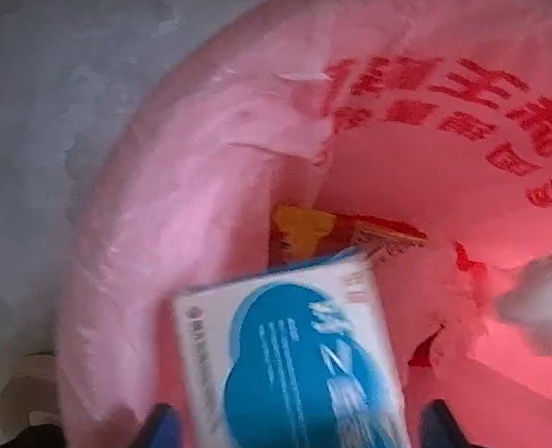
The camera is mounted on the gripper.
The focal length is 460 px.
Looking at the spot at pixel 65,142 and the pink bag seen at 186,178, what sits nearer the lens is the pink bag seen at 186,178.
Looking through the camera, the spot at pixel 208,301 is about 12 cm away.
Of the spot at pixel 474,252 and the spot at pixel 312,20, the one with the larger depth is the spot at pixel 474,252.
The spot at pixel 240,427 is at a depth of 11 cm.
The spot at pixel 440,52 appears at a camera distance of 15 cm.
